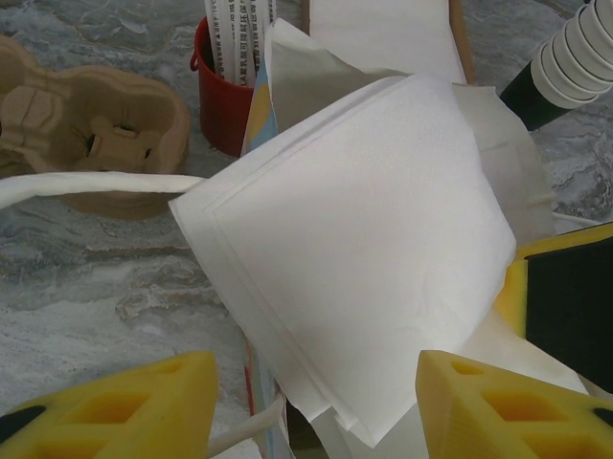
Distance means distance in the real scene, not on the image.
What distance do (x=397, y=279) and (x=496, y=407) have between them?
0.062 m

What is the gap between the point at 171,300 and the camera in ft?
1.170

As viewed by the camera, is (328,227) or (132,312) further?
(132,312)

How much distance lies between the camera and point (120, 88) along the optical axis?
0.297m

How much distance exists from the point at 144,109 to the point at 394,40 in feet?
1.079

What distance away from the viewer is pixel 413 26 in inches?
19.50

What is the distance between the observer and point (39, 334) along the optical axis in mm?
322

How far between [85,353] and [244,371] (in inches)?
5.51

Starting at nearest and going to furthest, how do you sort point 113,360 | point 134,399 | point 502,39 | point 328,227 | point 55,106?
point 134,399
point 328,227
point 55,106
point 113,360
point 502,39

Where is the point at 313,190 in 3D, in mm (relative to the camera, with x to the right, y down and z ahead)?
(1, -13, 123)

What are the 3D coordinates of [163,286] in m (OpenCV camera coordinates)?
(-0.142, 0.054, 0.359)

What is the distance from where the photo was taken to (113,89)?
0.974ft

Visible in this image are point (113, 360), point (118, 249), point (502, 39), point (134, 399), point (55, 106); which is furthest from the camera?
point (502, 39)

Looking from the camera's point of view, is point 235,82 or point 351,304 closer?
point 351,304

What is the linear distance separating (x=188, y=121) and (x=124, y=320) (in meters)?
0.189

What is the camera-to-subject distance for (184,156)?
310 mm

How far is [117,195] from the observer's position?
274mm

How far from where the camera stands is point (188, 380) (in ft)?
0.243

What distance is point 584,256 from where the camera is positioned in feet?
0.432

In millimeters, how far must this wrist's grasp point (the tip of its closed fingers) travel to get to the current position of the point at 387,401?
49

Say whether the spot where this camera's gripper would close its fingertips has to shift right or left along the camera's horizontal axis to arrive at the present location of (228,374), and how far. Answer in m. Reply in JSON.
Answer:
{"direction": "left", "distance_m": 0.079}

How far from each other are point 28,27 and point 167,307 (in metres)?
0.342

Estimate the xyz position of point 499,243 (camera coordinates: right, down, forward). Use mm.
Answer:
(74, 5, 148)

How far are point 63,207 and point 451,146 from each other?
36.3cm

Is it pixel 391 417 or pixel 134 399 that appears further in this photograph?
pixel 391 417

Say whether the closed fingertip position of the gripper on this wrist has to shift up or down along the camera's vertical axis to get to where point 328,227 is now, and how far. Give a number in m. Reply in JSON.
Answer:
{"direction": "up", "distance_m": 0.036}

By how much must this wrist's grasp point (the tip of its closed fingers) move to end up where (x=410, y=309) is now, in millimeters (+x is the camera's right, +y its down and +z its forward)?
(33, -8, 37)
